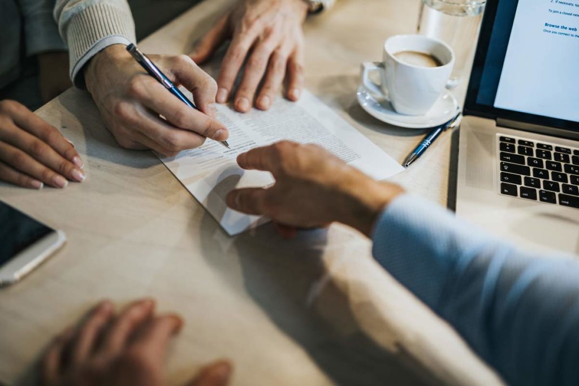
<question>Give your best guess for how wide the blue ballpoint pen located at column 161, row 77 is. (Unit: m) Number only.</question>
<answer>0.011</answer>
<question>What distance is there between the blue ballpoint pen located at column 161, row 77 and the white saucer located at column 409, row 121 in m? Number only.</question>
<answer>0.317</answer>
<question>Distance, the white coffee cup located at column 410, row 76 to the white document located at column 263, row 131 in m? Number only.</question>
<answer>0.194</answer>
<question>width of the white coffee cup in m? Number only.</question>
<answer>0.104</answer>
